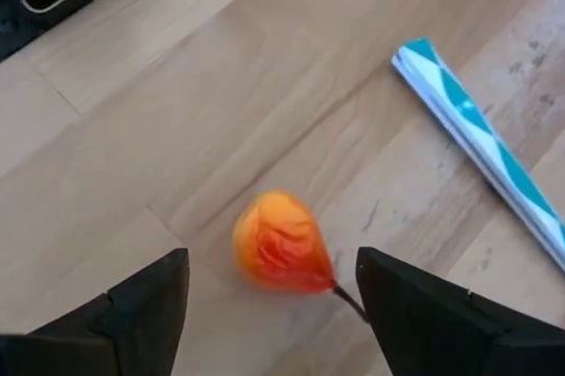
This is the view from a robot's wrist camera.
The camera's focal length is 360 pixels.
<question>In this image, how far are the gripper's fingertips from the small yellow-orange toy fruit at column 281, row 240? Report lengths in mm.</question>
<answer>~9 mm</answer>
